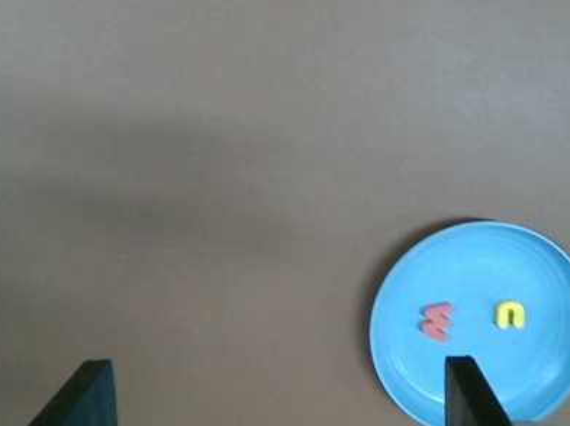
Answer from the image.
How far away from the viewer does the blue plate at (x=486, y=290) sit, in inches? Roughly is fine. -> 20 inches
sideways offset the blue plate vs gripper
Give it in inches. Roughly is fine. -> 7 inches right
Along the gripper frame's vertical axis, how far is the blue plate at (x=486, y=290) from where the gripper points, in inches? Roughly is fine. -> 4 inches down
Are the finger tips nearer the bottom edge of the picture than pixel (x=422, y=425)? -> no
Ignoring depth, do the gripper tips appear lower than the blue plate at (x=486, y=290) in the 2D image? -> yes
